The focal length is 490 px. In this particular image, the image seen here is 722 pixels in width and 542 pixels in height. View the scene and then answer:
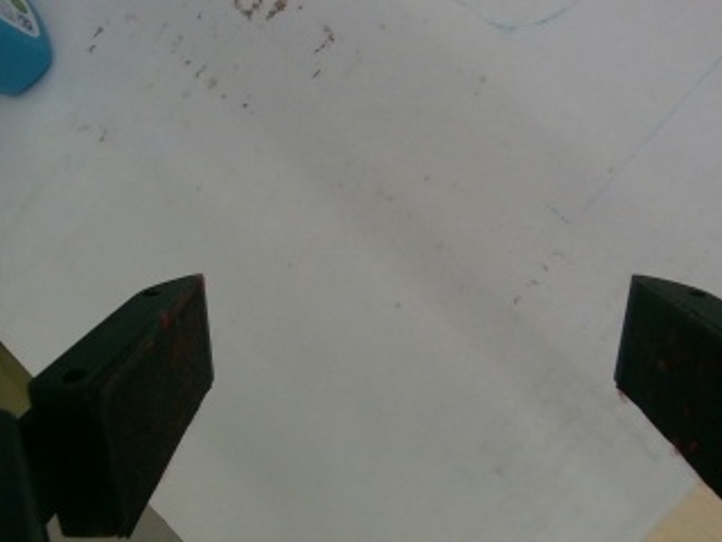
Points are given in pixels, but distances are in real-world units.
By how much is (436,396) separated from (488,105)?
168 millimetres

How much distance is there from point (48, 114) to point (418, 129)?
0.776 feet

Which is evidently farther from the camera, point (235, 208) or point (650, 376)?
point (235, 208)

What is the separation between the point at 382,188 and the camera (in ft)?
0.94

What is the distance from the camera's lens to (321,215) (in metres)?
0.29

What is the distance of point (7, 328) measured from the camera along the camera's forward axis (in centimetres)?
31.0

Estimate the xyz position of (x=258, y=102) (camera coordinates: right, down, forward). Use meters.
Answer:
(-0.062, -0.102, 0.297)

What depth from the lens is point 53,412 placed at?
2.41 inches

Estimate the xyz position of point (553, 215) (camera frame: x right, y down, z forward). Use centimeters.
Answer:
(10.8, -3.1, 27.2)

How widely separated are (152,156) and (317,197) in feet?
0.35

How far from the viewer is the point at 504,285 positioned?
0.27m

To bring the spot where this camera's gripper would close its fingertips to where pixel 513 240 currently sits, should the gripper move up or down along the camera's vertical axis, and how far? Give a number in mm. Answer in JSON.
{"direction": "up", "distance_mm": 24}

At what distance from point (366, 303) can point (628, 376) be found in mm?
197

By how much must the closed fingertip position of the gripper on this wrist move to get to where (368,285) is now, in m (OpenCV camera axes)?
(-0.005, 0.002, 0.170)

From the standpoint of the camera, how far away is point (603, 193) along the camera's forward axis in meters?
0.27

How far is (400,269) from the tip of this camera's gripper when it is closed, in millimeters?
169

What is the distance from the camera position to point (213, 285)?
0.967 ft

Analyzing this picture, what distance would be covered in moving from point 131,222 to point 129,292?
4.3 centimetres

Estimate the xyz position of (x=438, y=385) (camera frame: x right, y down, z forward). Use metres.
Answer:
(0.044, 0.064, 0.275)

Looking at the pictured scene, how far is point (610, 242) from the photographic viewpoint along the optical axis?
0.27 m

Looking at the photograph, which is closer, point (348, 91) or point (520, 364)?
point (520, 364)

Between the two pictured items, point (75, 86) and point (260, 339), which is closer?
point (260, 339)

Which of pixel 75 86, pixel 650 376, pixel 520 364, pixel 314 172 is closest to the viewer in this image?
pixel 650 376

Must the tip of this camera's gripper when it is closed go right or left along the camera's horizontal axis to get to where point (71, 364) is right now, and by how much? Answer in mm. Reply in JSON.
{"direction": "left", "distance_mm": 49}

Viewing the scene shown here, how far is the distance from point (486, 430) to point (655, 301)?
0.21 m

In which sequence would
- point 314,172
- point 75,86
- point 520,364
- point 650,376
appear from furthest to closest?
point 75,86 → point 314,172 → point 520,364 → point 650,376

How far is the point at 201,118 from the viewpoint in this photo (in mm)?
301
